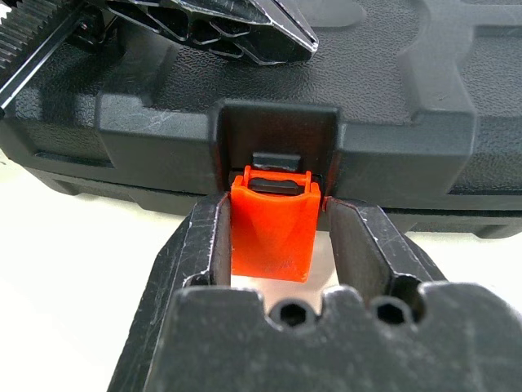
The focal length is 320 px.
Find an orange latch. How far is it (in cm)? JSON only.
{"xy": [274, 224], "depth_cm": 10.2}
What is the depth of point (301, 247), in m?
0.106
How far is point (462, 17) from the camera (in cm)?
12.2
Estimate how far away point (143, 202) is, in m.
0.137
